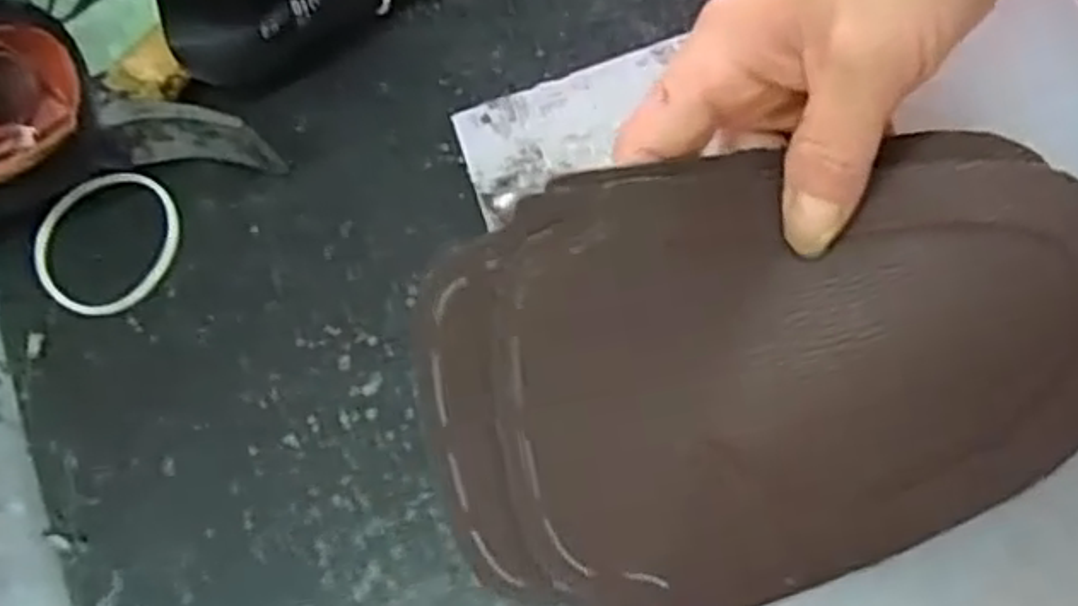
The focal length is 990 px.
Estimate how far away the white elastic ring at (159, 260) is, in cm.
33.1
